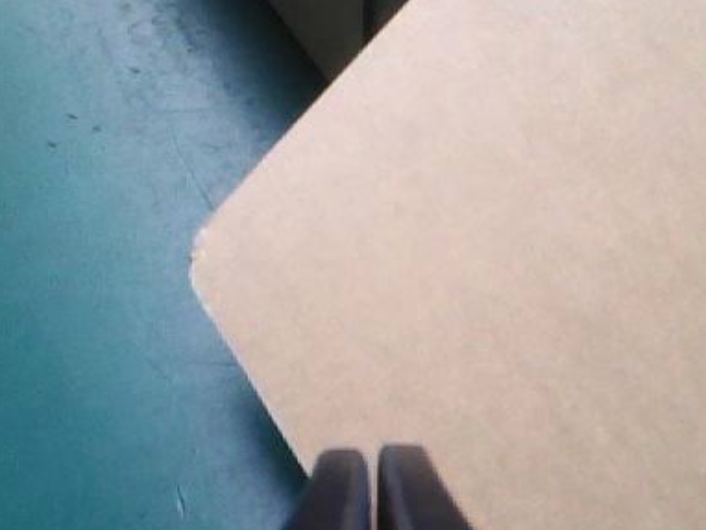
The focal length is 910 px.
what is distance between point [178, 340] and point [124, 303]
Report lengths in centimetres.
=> 2.3cm
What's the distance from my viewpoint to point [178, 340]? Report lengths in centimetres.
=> 31.4cm
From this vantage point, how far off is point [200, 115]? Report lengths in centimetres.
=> 34.8cm
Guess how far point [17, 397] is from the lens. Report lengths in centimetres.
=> 30.5cm
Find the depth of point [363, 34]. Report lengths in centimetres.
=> 30.1cm
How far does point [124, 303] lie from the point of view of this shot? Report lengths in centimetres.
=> 31.9cm
